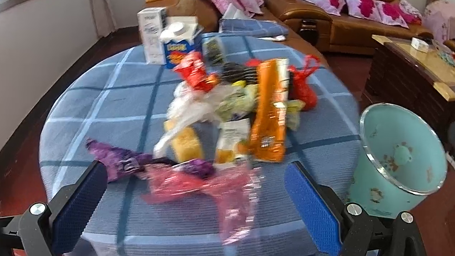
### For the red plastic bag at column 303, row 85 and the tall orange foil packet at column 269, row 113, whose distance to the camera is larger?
The red plastic bag.

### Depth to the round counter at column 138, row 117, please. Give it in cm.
Roughly 36.2 cm.

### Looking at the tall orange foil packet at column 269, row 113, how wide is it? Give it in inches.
Roughly 1.6 in.

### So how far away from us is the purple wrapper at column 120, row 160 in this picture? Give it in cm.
Roughly 23.6 cm.

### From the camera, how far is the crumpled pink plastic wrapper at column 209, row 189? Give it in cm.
Roughly 19.1 cm.

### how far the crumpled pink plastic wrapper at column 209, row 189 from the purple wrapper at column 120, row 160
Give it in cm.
Roughly 10.9 cm.

